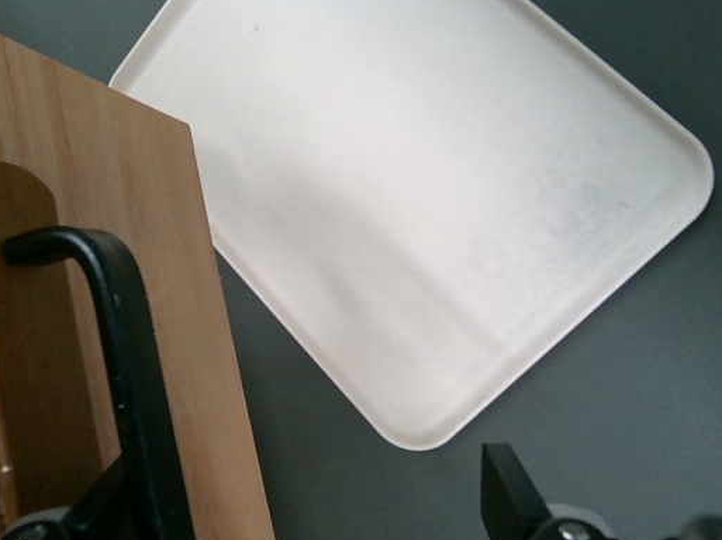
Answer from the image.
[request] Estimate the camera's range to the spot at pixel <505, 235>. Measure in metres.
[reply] 0.357 m
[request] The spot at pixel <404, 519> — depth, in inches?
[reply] 15.1 in
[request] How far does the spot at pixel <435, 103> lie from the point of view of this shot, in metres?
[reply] 0.367 m
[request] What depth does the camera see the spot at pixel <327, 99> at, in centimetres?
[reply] 39.0 cm
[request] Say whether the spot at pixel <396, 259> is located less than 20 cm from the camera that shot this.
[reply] no
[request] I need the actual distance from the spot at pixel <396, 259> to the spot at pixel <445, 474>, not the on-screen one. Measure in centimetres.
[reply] 15.2 cm
